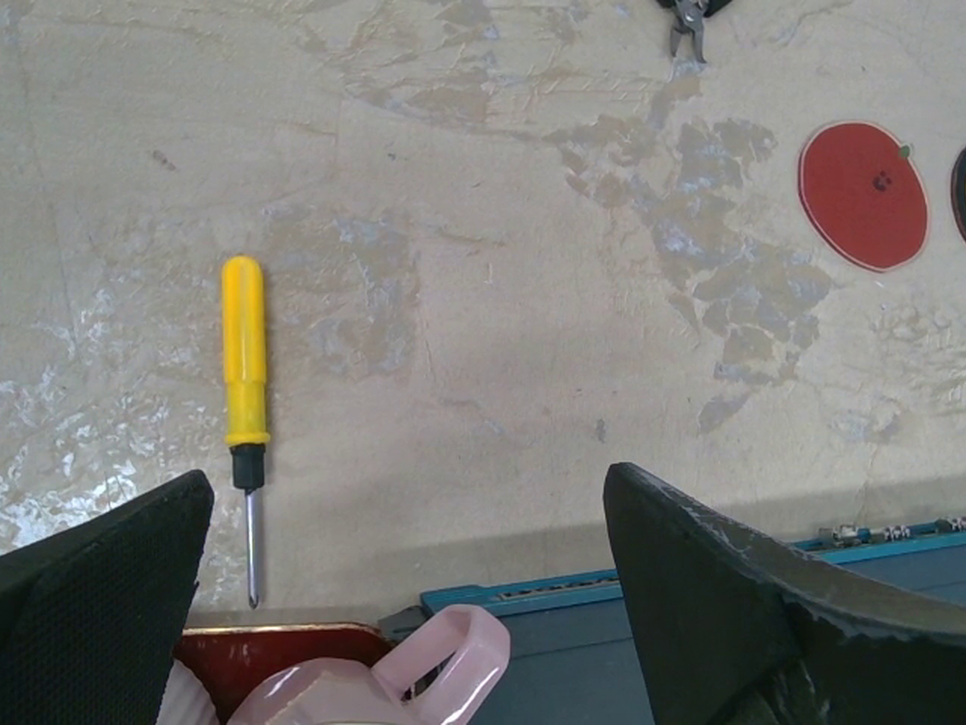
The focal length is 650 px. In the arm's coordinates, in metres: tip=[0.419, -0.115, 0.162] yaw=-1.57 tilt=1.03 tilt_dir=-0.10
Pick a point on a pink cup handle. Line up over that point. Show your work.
Pink cup handle: pixel (456, 694)
Where the gripper would land: (368, 485)
Gap right in the picture ≈ 0.021 m
Gap up in the picture ≈ -0.061 m
Picture right, in the arm's axes = (cos(yaw), sin(yaw)) = (cos(-1.57), sin(-1.57)) = (0.001, -1.000)
Picture up, in the arm's axes = (-sin(yaw), cos(yaw)) = (1.000, 0.001)
Move = gap right × picture right + gap up × picture up = 0.021 × (0.001, -1.000) + (-0.061) × (1.000, 0.001) = (-0.061, -0.021) m
Goal = tip + move = (0.419, -0.115) + (-0.061, -0.021) = (0.358, -0.136) m
Length of the move = √((-0.061)² + (-0.021)²) = 0.065 m
Lined up already (within 0.02 m)? 0.065 ≥ 0.02, so no
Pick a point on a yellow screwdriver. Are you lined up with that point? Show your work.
Yellow screwdriver: pixel (246, 438)
Where the gripper would land: (368, 485)
Gap right in the picture ≈ -0.051 m
Gap up in the picture ≈ 0.018 m
Picture right, in the arm's axes = (cos(yaw), sin(yaw)) = (cos(-1.57), sin(-1.57)) = (0.001, -1.000)
Picture up, in the arm's axes = (-sin(yaw), cos(yaw)) = (1.000, 0.001)
Move = gap right × picture right + gap up × picture up = -0.051 × (0.001, -1.000) + 0.018 × (1.000, 0.001) = (0.018, 0.051) m
Goal = tip + move = (0.419, -0.115) + (0.018, 0.051) = (0.437, -0.064) m
Length of the move = √(0.018² + 0.051²) = 0.054 m
Lined up (within 0.02 m)? 0.054 ≥ 0.02, so no
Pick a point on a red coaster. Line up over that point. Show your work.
Red coaster: pixel (865, 203)
Where the gripper would land: (368, 485)
Gap right in the picture ≈ 0.272 m
Gap up in the picture ≈ 0.157 m
Picture right, in the arm's axes = (cos(yaw), sin(yaw)) = (cos(-1.57), sin(-1.57)) = (0.001, -1.000)
Picture up, in the arm's axes = (-sin(yaw), cos(yaw)) = (1.000, 0.001)
Move = gap right × picture right + gap up × picture up = 0.272 × (0.001, -1.000) + 0.157 × (1.000, 0.001) = (0.157, -0.272) m
Goal = tip + move = (0.419, -0.115) + (0.157, -0.272) = (0.576, -0.387) m
Length of the move = √(0.157² + (-0.272)²) = 0.314 m
Lined up already (within 0.02 m)? 0.314 ≥ 0.02, so no
